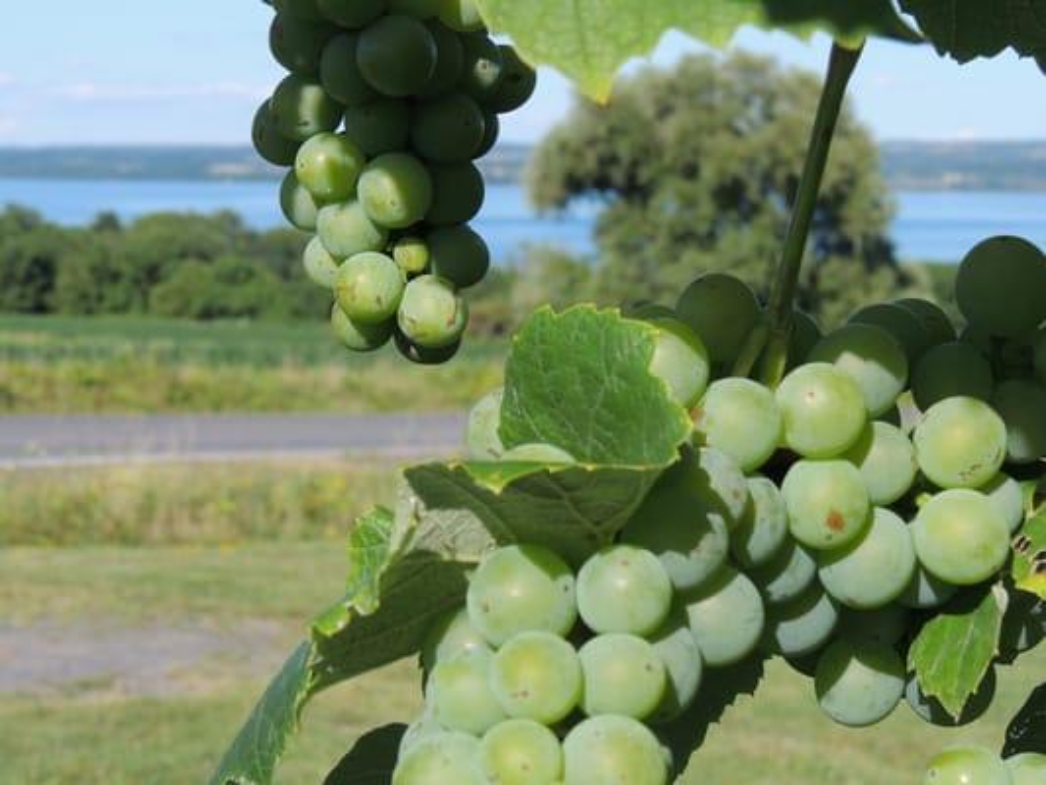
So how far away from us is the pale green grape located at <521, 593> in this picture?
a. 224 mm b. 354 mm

b.

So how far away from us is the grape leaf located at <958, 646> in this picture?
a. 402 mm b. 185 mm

a.

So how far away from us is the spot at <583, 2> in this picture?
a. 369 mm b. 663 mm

a.

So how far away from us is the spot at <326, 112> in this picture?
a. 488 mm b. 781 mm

a.

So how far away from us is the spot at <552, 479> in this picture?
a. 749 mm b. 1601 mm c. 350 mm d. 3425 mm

c.

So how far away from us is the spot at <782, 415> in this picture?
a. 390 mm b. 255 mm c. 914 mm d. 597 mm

a.

